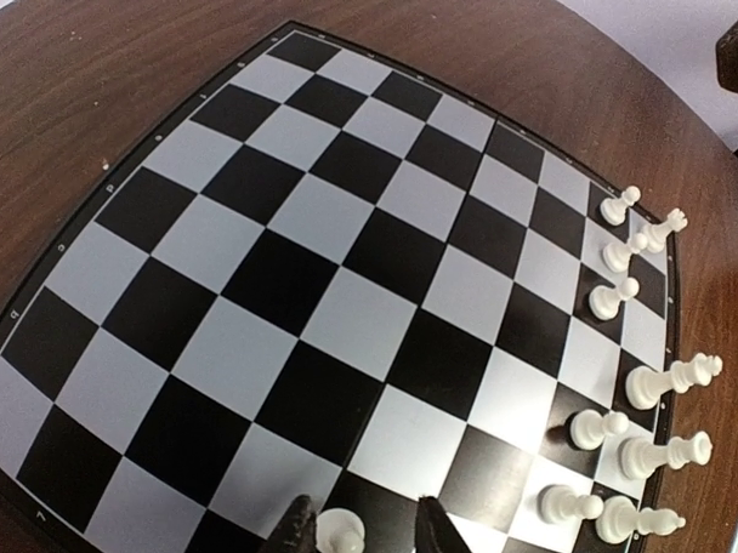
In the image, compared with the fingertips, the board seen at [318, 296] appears higher.
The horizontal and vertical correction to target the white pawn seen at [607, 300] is 107 millimeters right and 21 millimeters up.
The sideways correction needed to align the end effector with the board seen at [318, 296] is 17 millimeters left.
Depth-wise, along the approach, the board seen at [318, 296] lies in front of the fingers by 67 millimeters.
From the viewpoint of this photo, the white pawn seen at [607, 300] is 161 millimeters away.
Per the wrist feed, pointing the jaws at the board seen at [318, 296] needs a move up.
